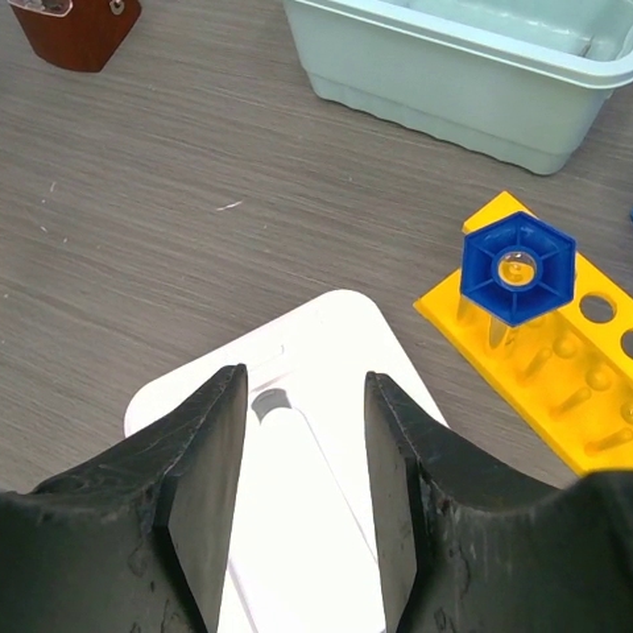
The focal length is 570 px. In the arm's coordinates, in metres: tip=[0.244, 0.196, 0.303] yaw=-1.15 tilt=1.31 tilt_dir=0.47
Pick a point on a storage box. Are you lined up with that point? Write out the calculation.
Storage box: pixel (493, 73)
Going straight down, the gripper lands at: (373, 506)
Offset right in the image ≈ 0.101 m
Offset up in the image ≈ 0.272 m
Image right, in the arm's axes = (cos(yaw), sin(yaw)) = (cos(-1.15), sin(-1.15)) = (0.408, -0.913)
Image up, in the arm's axes = (-sin(yaw), cos(yaw)) = (0.913, 0.408)
Move = offset right · image right + offset up · image up = 0.101 · (0.408, -0.913) + 0.272 · (0.913, 0.408) = (0.290, 0.019) m
Target = tip + move = (0.244, 0.196) + (0.290, 0.019) = (0.534, 0.215) m
Distance to move = √(0.290² + 0.019²) = 0.291 m
Lined up (within 0.02 m)? 0.291 ≥ 0.02, so no
